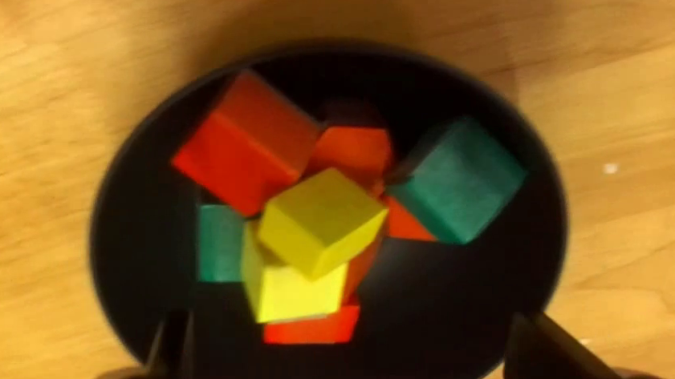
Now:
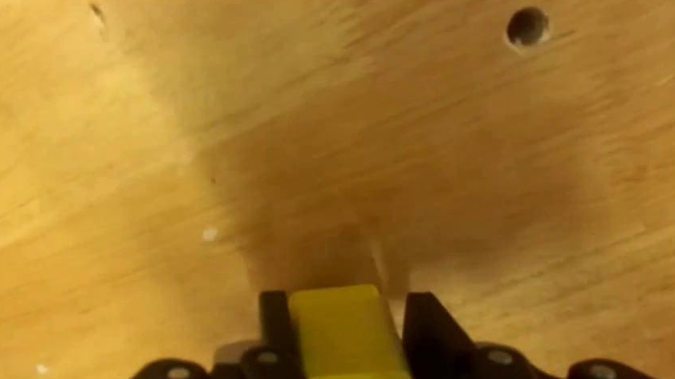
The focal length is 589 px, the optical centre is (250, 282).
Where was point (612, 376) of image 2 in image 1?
on the gripper
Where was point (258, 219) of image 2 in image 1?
out of view
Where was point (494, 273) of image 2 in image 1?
out of view
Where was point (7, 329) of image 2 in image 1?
out of view
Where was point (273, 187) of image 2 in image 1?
out of view
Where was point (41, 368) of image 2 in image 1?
out of view
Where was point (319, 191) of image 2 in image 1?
out of view
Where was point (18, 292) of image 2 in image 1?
out of view
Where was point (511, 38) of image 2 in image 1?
out of view
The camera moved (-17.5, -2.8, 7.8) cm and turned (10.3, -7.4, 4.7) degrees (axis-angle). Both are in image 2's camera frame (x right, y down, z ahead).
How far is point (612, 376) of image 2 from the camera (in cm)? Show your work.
Match in image 1: it moves with the camera, so can't triangulate
Estimated depth ≈ 11.7 cm
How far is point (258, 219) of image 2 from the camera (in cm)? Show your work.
Match in image 1: out of view, so can't triangulate
Estimated depth ≈ 18.0 cm
